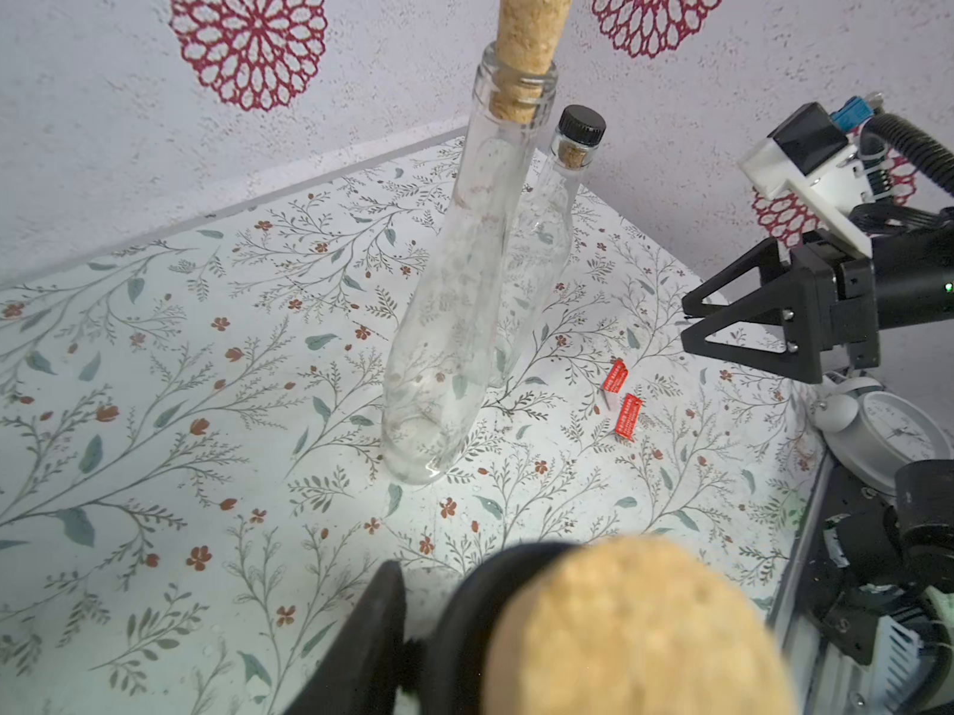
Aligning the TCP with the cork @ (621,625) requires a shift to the right.
